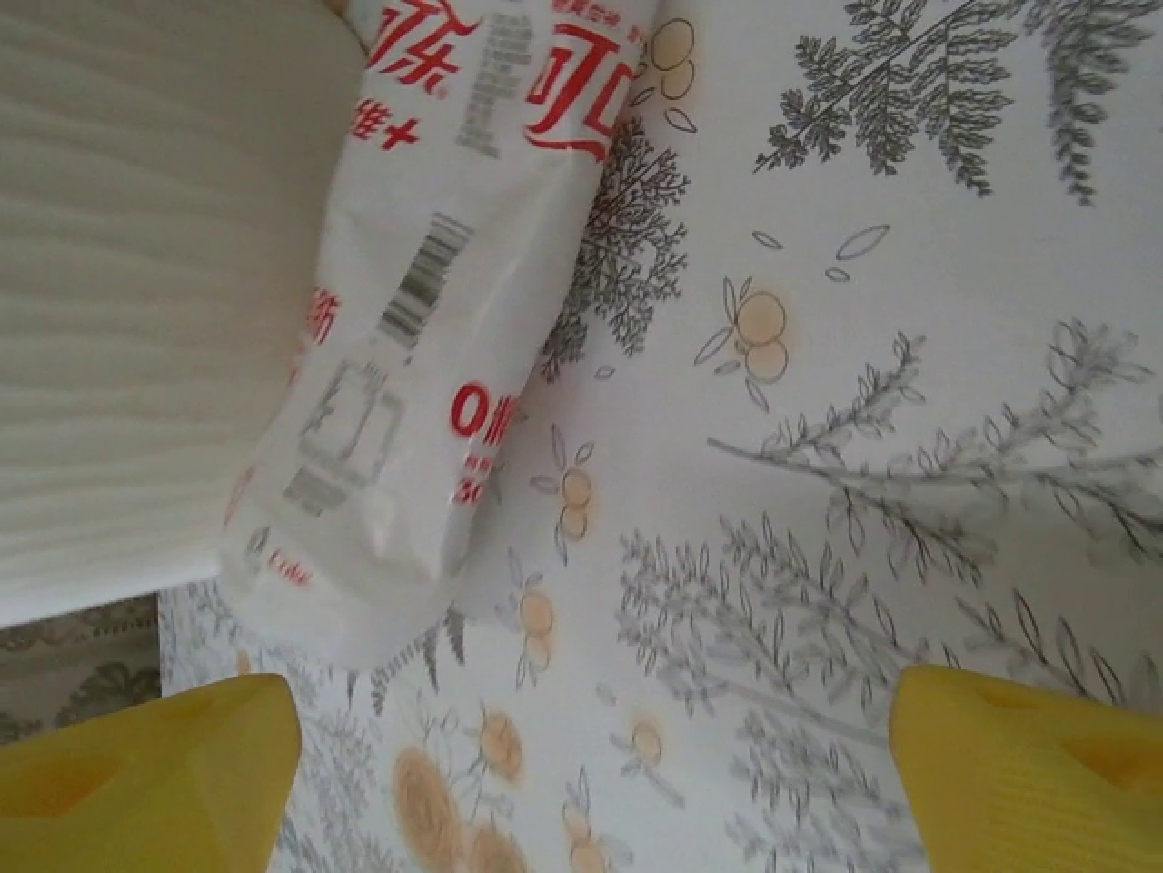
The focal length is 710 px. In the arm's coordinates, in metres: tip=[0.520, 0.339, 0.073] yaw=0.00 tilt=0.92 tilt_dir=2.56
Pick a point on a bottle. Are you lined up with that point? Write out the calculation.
Bottle: pixel (455, 310)
Spot straight below the gripper: (800, 634)
Offset right in the image ≈ -0.062 m
Offset up in the image ≈ 0.064 m
Image right, in the arm's axes = (cos(yaw), sin(yaw)) = (cos(0.00), sin(0.00)) = (1.000, 0.000)
Image up, in the arm's axes = (-sin(yaw), cos(yaw)) = (0.000, 1.000)
Move = offset right × image right + offset up × image up = -0.062 × (1.000, 0.000) + 0.064 × (0.000, 1.000) = (-0.062, 0.064) m
Goal = tip + move = (0.520, 0.339) + (-0.062, 0.064) = (0.458, 0.403) m
Distance to move = √((-0.062)² + 0.064²) = 0.089 m
Lined up (within 0.02 m)? 0.089 ≥ 0.02, so no
